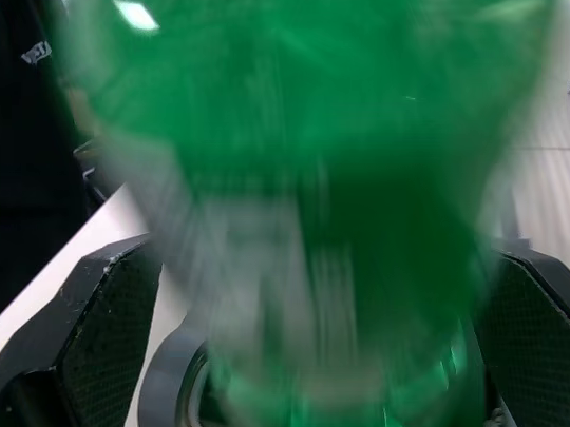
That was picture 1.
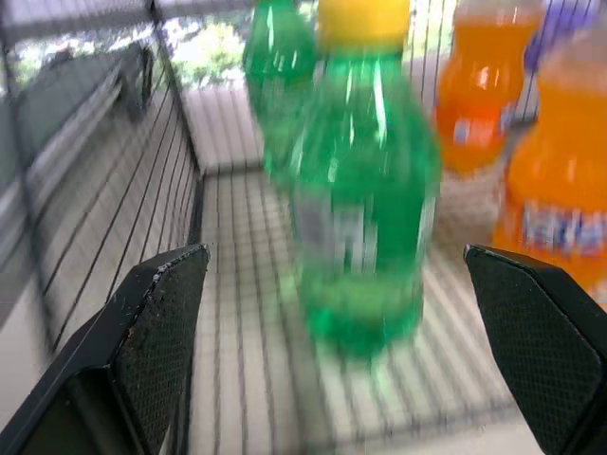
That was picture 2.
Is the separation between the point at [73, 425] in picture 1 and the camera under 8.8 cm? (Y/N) Y
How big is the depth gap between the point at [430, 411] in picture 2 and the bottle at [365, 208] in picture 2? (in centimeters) Looks like 3.6 cm.
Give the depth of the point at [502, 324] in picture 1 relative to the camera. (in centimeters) I'd estimate 8.3 cm.
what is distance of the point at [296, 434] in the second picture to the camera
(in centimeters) It's 16.3 cm away.
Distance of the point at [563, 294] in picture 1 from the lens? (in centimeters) 6.9 cm, roughly.
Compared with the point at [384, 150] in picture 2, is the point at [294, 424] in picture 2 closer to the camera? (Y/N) N
